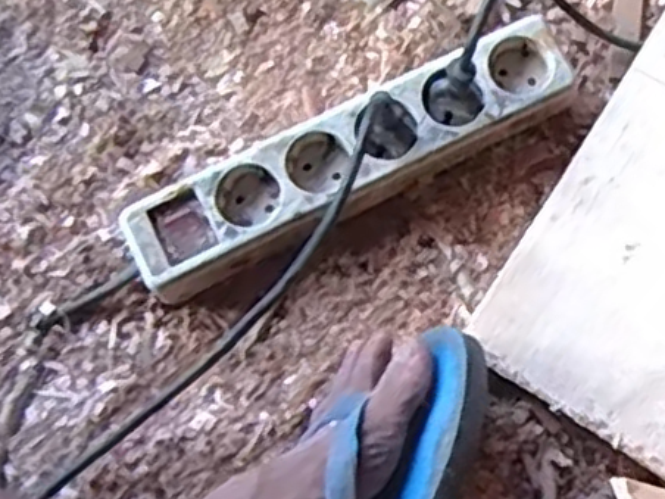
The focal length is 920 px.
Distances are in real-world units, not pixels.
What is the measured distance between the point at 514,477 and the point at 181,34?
35.6cm

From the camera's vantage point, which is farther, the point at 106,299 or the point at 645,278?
the point at 106,299

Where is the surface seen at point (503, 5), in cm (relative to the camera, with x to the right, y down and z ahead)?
(11.1, -15.8, 58.0)

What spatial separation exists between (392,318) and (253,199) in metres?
0.109

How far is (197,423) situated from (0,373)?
0.392 feet

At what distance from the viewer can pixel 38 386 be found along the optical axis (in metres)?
0.561

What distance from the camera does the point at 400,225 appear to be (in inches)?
22.37

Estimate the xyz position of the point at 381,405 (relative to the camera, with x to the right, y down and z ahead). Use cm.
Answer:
(2.6, 7.9, 47.5)

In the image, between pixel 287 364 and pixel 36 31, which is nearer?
pixel 287 364

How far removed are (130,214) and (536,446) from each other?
0.267m

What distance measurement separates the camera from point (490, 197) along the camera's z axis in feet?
1.841

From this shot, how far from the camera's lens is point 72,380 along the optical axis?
1.844 feet

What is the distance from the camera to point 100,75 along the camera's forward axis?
0.611m

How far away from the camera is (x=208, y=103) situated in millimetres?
606

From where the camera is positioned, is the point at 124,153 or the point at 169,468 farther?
the point at 124,153

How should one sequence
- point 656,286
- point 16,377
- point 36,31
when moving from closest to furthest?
1. point 656,286
2. point 16,377
3. point 36,31

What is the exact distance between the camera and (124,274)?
1.871 feet

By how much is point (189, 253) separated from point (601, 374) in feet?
0.795

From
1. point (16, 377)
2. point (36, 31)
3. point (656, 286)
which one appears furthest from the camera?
point (36, 31)

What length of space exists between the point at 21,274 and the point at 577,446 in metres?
0.342

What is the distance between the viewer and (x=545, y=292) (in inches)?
20.28

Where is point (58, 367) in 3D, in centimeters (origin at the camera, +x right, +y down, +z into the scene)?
(-15.9, 6.8, 56.6)

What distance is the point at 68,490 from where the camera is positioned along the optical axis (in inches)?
21.08
